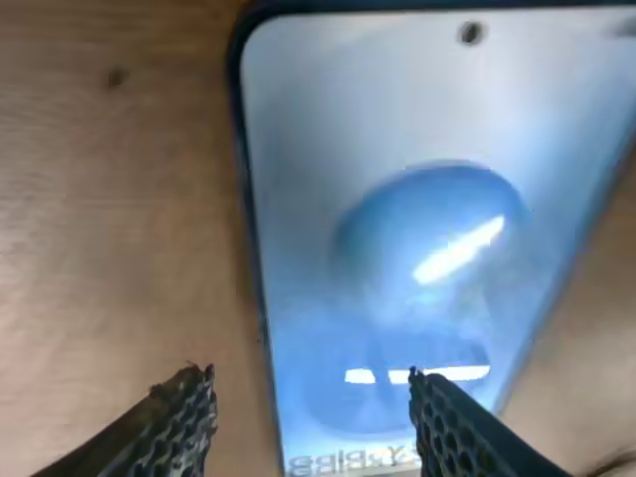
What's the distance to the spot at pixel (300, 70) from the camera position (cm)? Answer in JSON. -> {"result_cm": 7.1}
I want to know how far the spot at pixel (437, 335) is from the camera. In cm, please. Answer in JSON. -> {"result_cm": 12.0}
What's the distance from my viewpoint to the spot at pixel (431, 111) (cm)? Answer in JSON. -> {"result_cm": 7.8}
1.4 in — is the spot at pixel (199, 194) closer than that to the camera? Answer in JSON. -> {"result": false}
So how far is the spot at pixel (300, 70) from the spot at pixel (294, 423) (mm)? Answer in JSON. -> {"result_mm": 112}
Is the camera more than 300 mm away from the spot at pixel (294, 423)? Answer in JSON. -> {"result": false}
